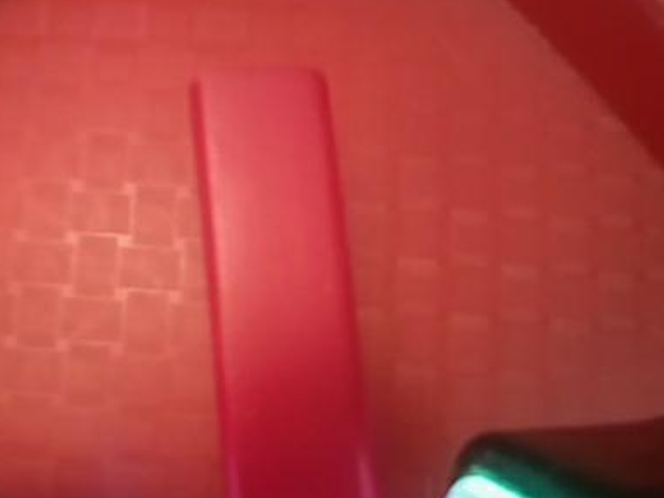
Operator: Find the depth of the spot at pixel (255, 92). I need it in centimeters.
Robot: About 7cm
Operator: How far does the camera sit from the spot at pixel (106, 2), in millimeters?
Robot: About 96mm
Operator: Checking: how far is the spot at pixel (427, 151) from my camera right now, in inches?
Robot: About 4in
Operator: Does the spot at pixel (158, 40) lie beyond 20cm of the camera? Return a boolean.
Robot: False
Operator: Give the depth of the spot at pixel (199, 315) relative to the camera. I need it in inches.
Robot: About 3in
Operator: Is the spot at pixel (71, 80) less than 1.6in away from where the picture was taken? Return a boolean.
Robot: False
